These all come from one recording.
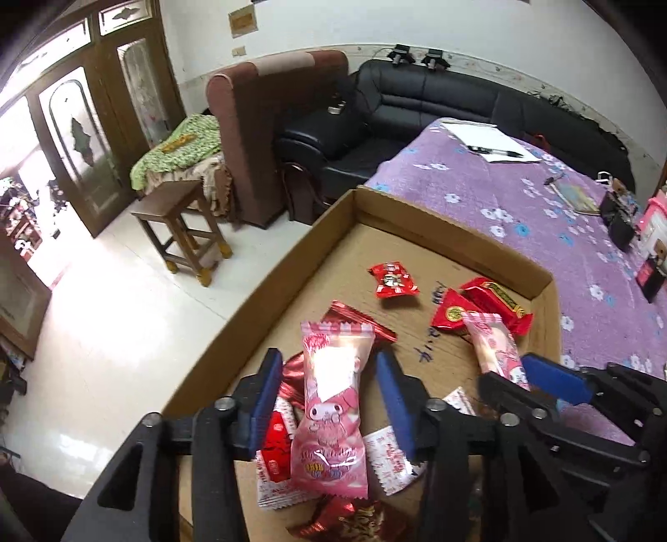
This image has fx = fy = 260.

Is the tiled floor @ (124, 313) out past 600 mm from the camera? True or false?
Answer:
True.
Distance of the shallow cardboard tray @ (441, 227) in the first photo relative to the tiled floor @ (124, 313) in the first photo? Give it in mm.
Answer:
About 1624 mm.
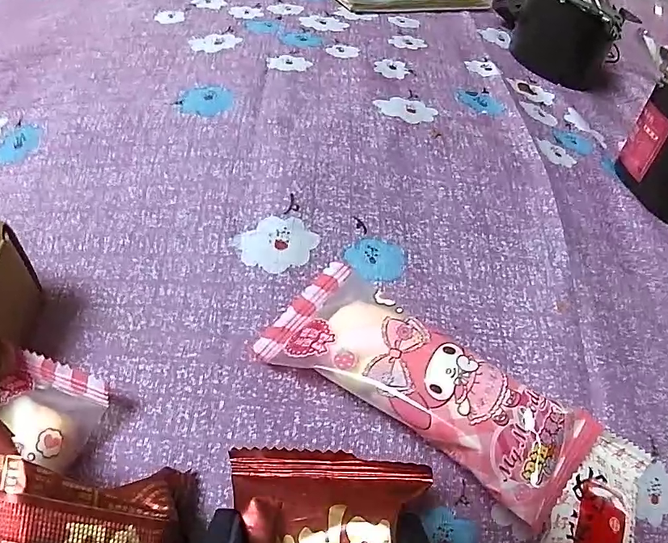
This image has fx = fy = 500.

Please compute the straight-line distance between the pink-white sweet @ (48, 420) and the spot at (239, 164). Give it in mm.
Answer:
About 114 mm.
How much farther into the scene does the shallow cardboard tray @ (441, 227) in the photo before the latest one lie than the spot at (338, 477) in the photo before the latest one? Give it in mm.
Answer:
About 102 mm.
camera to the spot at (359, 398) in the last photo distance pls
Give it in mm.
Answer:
About 137 mm.
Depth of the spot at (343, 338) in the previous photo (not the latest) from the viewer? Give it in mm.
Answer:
About 138 mm.
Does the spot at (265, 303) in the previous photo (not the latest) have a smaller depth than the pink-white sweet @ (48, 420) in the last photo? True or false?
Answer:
False.
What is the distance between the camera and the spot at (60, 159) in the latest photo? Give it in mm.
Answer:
About 181 mm.
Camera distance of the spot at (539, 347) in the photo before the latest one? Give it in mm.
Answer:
About 144 mm.
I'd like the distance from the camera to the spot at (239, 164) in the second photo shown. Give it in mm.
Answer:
About 184 mm.
